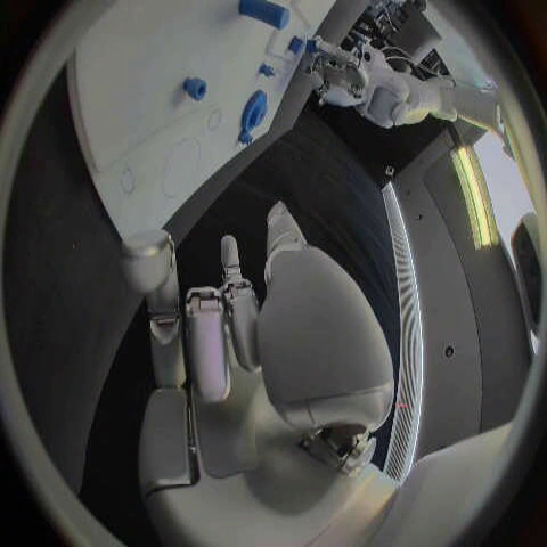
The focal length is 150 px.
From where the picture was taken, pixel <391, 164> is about 191 cm away.
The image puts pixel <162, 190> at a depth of 13 cm.
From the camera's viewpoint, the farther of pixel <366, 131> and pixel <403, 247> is pixel <366, 131>.
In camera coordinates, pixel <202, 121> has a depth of 13 cm.
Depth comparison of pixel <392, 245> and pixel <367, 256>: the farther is pixel <392, 245>.
